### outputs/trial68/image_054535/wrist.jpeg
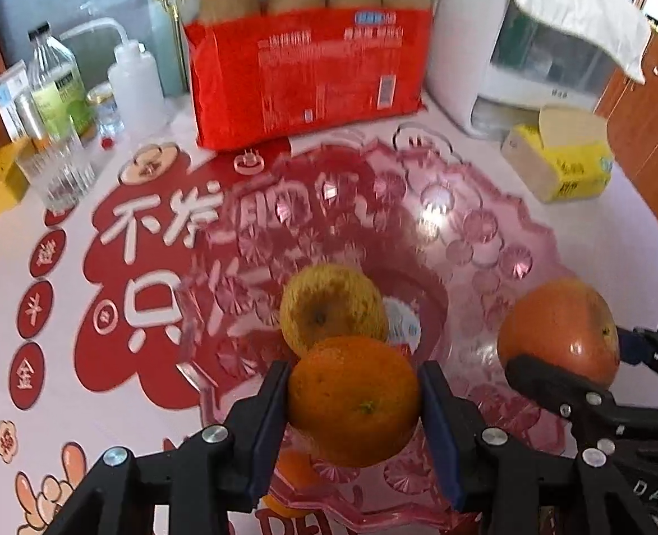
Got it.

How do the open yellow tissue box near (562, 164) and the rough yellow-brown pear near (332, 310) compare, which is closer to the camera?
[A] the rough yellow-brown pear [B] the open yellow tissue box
[A]

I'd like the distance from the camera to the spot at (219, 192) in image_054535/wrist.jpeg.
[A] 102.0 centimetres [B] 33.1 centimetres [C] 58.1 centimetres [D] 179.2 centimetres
[B]

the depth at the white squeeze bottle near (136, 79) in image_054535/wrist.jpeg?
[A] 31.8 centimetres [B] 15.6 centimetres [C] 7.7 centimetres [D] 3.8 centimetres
[A]

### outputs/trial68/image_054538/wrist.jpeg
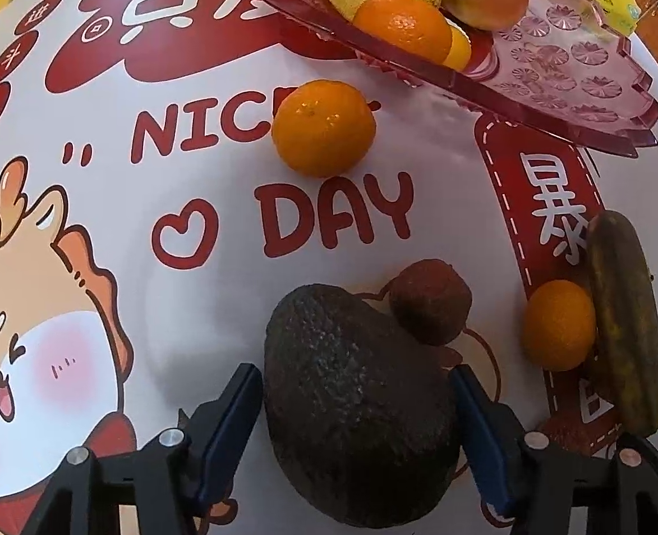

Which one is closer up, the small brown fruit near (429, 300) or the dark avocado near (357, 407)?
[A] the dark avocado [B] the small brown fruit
[A]

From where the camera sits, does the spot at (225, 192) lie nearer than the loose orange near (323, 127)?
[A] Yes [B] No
[B]

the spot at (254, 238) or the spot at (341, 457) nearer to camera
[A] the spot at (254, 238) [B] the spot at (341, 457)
[B]

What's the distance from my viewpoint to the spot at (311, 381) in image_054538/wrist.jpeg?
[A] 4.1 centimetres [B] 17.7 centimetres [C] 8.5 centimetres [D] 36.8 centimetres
[C]

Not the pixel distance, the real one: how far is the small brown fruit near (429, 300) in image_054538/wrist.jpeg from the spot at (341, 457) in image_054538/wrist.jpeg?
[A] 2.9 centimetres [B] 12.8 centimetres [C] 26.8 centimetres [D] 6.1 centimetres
[D]

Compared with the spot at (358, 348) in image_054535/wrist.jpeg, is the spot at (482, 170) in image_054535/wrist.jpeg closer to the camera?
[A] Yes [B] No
[B]

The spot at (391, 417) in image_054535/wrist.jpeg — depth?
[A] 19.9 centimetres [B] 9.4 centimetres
[B]

